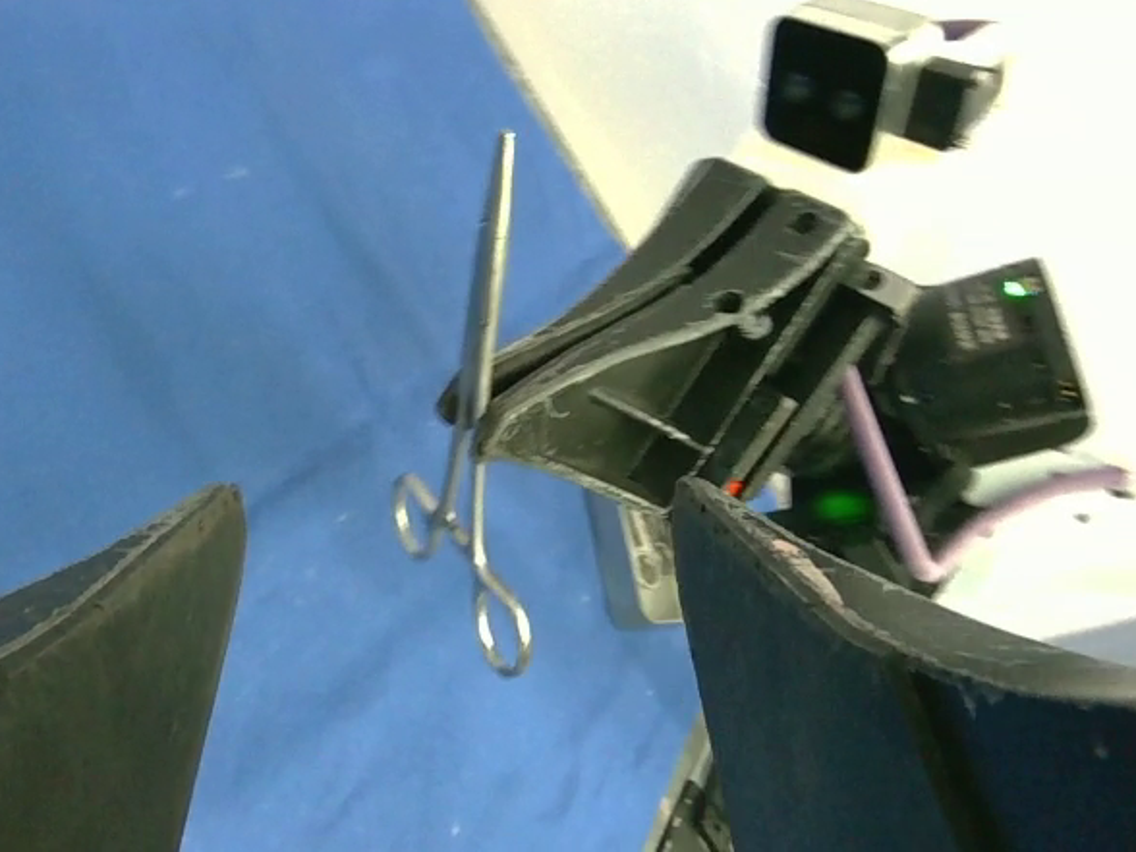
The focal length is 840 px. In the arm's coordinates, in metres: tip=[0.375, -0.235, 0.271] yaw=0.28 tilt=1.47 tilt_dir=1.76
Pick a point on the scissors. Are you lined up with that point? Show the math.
Scissors: at (414, 499)
Going straight down, the gripper lands at: (29, 708)
Error right in the picture ≈ 0.178 m
Error up in the picture ≈ 0.137 m
Picture right, in the arm's axes = (cos(yaw), sin(yaw)) = (cos(0.28), sin(0.28)) = (0.961, 0.276)
Picture up, in the arm's axes = (-sin(yaw), cos(yaw)) = (-0.276, 0.961)
Move = error right × picture right + error up × picture up = 0.178 × (0.961, 0.276) + 0.137 × (-0.276, 0.961) = (0.133, 0.181) m
New position = tip + move = (0.375, -0.235) + (0.133, 0.181) = (0.508, -0.054) m
Distance to move = √(0.133² + 0.181²) = 0.225 m
Lined up (within 0.02 m)? 0.225 ≥ 0.02, so no
